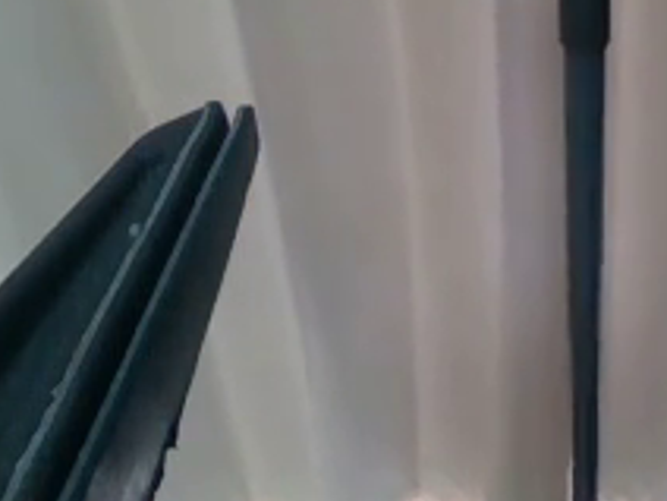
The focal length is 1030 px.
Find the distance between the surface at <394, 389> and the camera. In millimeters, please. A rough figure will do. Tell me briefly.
1001 millimetres from the camera.
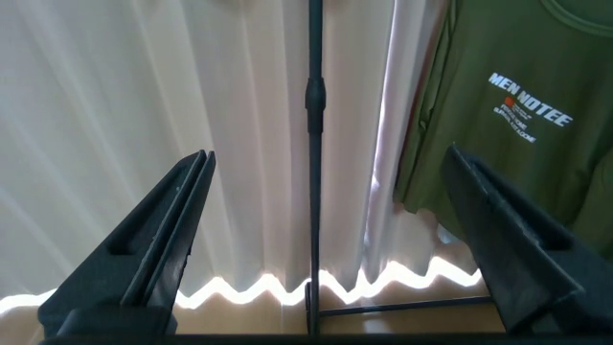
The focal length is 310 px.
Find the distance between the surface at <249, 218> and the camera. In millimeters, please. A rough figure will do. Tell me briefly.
928 millimetres from the camera.
